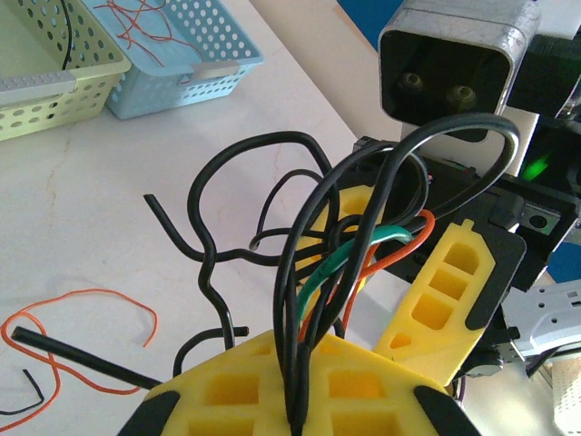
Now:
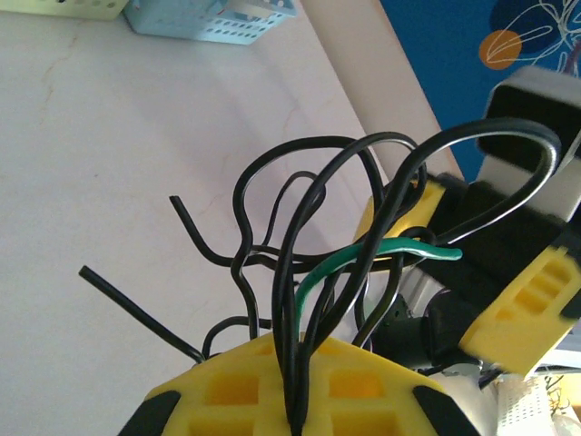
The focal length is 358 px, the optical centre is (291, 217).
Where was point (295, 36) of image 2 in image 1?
[274, 69]
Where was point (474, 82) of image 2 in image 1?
hidden
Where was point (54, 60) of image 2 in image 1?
[53, 168]
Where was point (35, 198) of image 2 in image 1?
[55, 295]
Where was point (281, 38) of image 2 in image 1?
[260, 76]
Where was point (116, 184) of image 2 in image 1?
[122, 264]
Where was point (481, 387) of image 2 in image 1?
[529, 374]
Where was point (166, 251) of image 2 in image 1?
[176, 313]
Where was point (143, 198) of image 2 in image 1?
[148, 270]
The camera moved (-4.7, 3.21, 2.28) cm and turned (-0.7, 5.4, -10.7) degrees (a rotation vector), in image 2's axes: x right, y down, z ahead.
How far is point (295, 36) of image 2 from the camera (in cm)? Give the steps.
Same point in image 1: (274, 69)
Lens distortion: small
Corrected for the turn = (274, 69) rotated by (0.7, -5.4, 10.7) degrees = (269, 59)
Parallax in x = 269 - 295 = -26 px
Pixels from centre = 269 - 291 = -22 px
Depth = (focal length * move right - pixels from centre * move ahead) / parallax = (358 * (-4.7) - (-22) * 2.28) / (-26) = (-1682.6 - (-50.16)) / (-26) = -1632.44 / (-26) = 62.8 cm
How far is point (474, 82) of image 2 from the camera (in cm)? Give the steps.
Same point in image 1: hidden, so can't triangulate
Estimated depth ~ 62.3 cm
